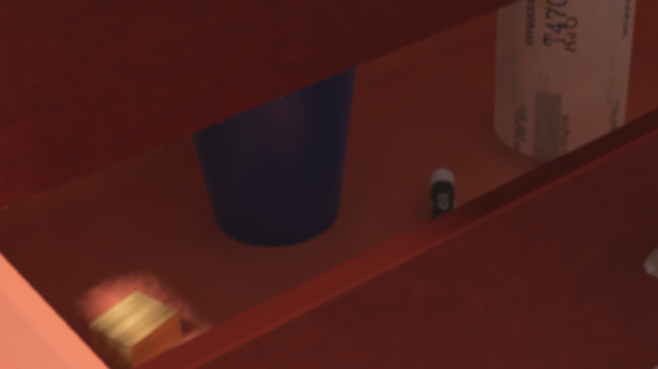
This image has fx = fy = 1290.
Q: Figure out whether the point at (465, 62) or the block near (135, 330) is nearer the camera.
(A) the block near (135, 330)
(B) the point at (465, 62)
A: A
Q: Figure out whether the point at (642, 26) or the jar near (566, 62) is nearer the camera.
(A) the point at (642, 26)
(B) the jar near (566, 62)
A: B
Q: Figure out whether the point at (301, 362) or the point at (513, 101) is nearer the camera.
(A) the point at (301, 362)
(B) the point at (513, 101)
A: A
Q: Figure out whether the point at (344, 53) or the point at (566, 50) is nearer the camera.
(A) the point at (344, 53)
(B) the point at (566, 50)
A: A
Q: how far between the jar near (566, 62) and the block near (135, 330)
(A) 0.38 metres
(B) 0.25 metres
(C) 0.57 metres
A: B
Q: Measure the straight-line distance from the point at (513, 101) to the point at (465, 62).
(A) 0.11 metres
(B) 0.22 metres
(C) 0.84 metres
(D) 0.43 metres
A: A
